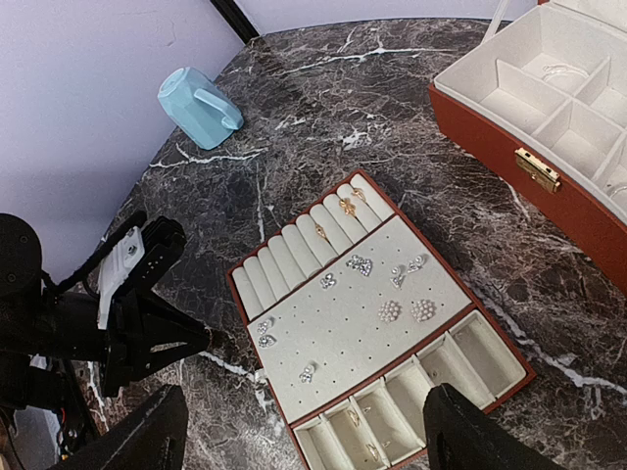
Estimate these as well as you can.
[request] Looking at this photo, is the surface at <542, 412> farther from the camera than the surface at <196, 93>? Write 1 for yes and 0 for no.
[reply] 0
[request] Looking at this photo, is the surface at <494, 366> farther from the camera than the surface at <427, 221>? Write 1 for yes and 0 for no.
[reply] 0
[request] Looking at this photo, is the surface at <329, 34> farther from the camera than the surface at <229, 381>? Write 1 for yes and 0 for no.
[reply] 1
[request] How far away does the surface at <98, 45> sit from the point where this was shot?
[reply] I'd say 45.7 centimeters.
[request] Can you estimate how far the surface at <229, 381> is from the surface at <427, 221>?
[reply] 21.7 centimeters or so.
